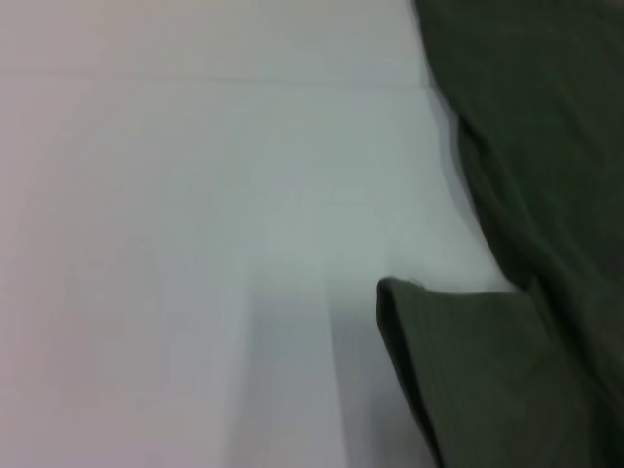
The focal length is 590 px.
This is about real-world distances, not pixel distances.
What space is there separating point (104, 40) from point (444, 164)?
20.8cm

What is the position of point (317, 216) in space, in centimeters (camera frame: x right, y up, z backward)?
(0.6, 1.1, -29.8)

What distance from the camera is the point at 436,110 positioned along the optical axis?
353 millimetres

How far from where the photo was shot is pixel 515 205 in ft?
0.965

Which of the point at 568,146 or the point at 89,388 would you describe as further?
the point at 568,146

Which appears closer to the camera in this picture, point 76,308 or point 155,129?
point 76,308

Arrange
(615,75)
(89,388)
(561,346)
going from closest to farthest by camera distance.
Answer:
(89,388) < (561,346) < (615,75)

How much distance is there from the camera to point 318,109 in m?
0.341

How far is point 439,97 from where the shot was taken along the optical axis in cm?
36.1

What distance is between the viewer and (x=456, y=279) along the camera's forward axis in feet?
0.944

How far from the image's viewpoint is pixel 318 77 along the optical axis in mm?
356

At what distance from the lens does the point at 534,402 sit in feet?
0.836

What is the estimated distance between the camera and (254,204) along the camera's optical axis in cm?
29.8

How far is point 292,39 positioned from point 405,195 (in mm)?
132

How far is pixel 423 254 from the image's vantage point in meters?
0.294

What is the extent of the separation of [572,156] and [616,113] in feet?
0.181

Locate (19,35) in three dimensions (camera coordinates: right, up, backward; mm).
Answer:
(-163, 116, -342)

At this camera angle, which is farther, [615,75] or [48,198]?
[615,75]

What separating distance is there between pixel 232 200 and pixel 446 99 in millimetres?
150

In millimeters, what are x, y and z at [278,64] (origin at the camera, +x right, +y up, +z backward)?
(-16, 104, -357)

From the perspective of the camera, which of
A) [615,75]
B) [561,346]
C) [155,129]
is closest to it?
[561,346]

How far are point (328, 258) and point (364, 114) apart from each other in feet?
0.338

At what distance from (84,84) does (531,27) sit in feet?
0.954
